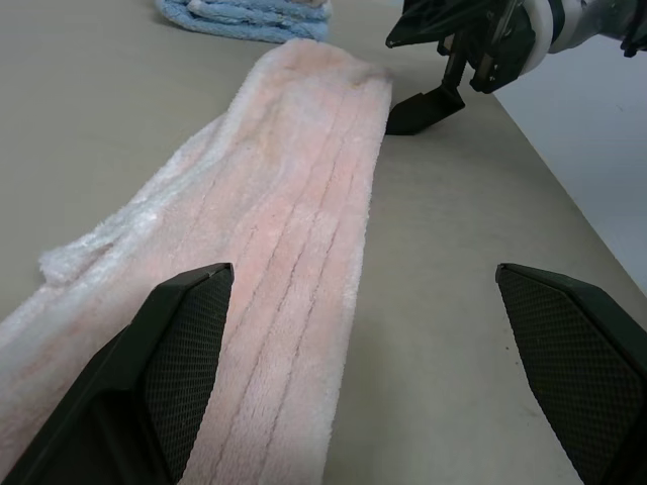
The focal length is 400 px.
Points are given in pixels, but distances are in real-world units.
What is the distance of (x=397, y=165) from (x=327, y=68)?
103 mm

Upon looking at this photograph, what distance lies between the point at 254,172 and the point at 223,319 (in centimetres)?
11.2

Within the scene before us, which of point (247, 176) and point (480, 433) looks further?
point (247, 176)

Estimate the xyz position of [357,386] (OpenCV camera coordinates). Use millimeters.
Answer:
(12, 50, 140)

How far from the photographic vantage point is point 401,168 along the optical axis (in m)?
0.259

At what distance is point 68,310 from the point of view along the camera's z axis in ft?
0.399

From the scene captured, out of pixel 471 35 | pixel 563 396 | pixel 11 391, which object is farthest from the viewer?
pixel 471 35

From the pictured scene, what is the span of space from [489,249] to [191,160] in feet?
0.540

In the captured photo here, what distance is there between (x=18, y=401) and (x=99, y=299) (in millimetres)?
35

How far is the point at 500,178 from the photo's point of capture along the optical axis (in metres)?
0.275

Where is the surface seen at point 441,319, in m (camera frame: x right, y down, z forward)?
(0.050, 0.032, 0.170)

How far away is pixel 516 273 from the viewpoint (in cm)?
9.5

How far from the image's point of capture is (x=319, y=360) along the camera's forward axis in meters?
0.136

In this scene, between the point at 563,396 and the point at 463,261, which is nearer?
the point at 563,396

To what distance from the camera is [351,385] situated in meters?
0.140

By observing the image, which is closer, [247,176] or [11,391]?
[11,391]

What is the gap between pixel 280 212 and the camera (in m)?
0.182

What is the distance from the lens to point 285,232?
0.174m

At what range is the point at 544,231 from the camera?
0.783 feet

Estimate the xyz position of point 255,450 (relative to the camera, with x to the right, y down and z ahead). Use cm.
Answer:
(-1.9, 5.7, 11.0)

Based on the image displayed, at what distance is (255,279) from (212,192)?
0.164 feet

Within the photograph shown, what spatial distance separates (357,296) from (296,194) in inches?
2.32

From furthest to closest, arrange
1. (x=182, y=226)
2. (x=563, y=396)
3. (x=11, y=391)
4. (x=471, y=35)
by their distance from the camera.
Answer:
(x=471, y=35) > (x=182, y=226) > (x=11, y=391) > (x=563, y=396)
